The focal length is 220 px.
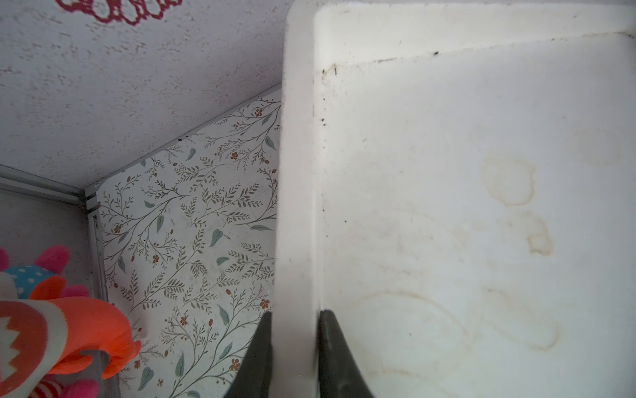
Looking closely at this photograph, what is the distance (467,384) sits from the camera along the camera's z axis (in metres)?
0.085

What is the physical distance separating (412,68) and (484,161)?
0.059 metres

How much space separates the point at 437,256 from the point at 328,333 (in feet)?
0.192

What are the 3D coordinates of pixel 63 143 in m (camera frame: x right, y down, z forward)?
(-0.430, -0.087, 0.390)

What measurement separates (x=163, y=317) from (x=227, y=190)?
0.221m

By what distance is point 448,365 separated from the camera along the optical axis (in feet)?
0.287

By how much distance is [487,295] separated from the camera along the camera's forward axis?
93 millimetres

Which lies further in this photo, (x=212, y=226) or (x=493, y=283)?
(x=212, y=226)

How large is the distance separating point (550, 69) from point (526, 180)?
0.185 feet

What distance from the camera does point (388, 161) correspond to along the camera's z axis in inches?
4.38

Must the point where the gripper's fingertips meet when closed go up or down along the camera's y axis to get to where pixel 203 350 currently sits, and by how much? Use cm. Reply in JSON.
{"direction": "down", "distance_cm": 17.1}

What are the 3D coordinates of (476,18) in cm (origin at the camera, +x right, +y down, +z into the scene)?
(7.9, -7.9, 10.5)

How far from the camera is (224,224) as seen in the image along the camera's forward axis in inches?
15.31

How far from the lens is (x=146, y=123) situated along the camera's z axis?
421mm

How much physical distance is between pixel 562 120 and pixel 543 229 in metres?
0.050

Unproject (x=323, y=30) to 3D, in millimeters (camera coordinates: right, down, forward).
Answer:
(7, -76, 108)

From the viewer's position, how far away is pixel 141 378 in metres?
0.352

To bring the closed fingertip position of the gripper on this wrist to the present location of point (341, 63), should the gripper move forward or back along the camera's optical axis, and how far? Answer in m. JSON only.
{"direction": "forward", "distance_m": 0.031}

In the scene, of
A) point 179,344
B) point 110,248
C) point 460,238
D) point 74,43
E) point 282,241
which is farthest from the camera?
point 110,248

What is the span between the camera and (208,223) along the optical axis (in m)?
0.396

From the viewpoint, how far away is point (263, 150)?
0.409 metres

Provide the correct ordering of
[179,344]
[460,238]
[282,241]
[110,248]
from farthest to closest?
1. [110,248]
2. [179,344]
3. [460,238]
4. [282,241]

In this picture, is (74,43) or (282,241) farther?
(74,43)

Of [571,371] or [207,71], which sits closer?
[571,371]

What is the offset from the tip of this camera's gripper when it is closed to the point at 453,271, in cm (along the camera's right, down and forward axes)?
(6.3, -2.0, 0.1)

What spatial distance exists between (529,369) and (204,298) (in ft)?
1.272

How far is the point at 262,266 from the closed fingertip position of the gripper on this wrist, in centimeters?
27.7
